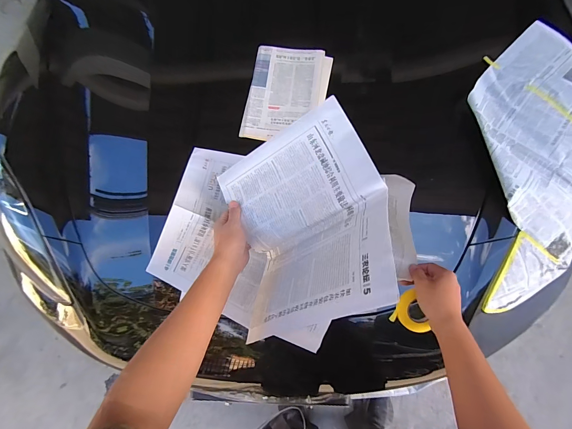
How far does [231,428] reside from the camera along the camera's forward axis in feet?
3.959

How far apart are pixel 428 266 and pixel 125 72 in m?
0.821

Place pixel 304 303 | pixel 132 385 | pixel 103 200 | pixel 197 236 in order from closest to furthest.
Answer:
pixel 132 385 < pixel 304 303 < pixel 197 236 < pixel 103 200

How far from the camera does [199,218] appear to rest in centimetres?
59.3

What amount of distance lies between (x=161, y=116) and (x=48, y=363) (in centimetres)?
165.5

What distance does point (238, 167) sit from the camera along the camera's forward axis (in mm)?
589

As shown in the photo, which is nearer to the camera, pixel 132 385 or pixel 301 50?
pixel 132 385

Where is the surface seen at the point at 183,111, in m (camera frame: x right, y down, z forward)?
(-0.815, -0.819, 2.375)

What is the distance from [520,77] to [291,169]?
2.257ft

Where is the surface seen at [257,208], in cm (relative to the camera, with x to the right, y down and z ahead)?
(-5.2, -1.1, 55.6)

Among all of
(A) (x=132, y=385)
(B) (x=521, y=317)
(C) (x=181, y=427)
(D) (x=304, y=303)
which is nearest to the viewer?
(A) (x=132, y=385)

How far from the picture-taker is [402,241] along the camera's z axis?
0.555m

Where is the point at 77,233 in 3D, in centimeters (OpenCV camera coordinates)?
(-57.1, 5.2, 81.8)

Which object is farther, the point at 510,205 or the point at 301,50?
the point at 301,50

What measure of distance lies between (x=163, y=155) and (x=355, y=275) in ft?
7.175

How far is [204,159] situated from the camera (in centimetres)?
68.5

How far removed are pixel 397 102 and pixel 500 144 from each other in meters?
0.262

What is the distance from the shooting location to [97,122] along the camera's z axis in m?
0.945

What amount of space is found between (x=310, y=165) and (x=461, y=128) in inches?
17.86

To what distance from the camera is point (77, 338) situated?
85.2 centimetres

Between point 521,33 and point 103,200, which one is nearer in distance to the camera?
point 103,200

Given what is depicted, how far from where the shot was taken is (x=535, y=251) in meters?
0.706

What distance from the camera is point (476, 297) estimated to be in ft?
2.389
